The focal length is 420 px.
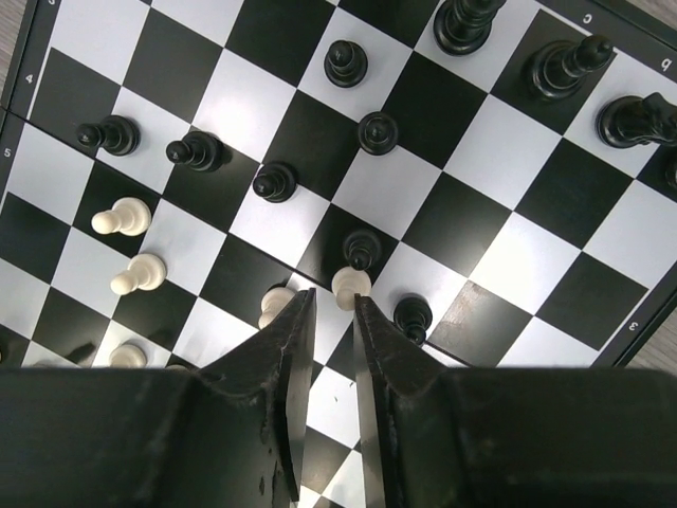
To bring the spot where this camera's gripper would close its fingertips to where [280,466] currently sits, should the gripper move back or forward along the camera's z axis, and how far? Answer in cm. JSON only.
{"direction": "back", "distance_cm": 7.5}

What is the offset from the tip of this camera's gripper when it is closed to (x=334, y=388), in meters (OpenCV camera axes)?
(0.000, 0.042, 0.034)

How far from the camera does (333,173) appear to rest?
160mm

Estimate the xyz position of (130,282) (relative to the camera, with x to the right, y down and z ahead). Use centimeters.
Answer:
(-8.1, 1.1, 15.9)

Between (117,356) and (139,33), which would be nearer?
(139,33)

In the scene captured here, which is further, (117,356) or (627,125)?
(117,356)

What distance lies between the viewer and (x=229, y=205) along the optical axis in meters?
0.168

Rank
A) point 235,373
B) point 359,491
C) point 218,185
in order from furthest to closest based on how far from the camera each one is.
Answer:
point 359,491
point 218,185
point 235,373

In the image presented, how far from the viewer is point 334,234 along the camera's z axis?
16.6cm

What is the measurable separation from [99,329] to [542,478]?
203 millimetres

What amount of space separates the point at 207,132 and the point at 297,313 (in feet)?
0.281

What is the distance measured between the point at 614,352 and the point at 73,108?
0.240 metres

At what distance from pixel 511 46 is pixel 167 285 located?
0.164 m

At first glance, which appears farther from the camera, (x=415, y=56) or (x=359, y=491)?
(x=359, y=491)

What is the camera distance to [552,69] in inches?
5.29

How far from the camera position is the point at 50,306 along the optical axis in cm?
18.8

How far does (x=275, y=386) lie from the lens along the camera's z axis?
7.0 cm

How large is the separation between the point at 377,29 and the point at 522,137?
0.214 feet

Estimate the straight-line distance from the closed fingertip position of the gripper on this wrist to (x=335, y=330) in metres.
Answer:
0.030

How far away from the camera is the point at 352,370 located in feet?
0.590

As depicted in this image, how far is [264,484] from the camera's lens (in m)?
0.067

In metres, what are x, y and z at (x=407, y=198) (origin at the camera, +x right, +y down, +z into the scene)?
(0.026, -0.021, 0.160)

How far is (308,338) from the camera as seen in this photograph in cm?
13.0

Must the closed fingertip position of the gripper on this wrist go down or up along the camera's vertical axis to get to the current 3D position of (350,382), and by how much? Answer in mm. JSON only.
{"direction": "down", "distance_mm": 39}

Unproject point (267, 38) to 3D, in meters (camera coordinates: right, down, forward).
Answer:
(-0.027, -0.079, 0.151)

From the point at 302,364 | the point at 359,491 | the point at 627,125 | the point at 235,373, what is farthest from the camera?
the point at 359,491

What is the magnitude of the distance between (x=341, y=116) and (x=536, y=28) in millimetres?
74
